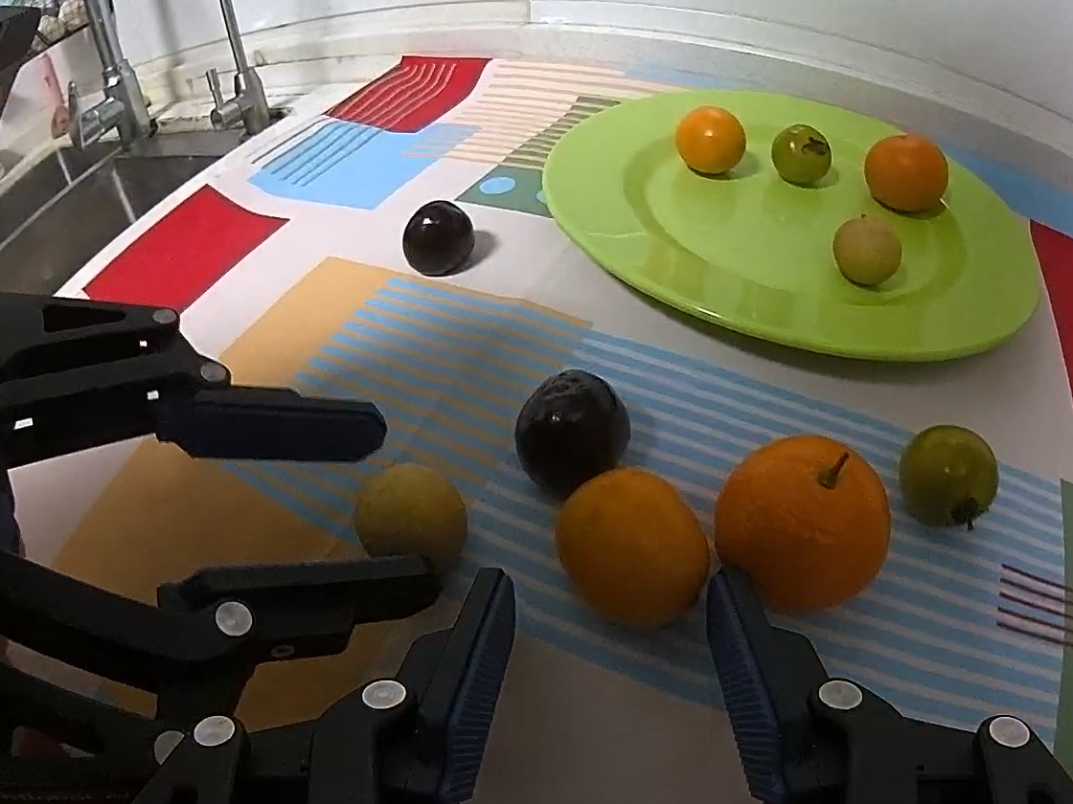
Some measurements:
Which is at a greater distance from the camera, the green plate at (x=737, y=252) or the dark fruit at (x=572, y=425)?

the green plate

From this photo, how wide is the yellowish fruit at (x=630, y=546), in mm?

29 millimetres

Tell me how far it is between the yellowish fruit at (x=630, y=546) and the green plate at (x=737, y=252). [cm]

14.1 centimetres

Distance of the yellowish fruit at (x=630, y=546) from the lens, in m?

0.115 metres

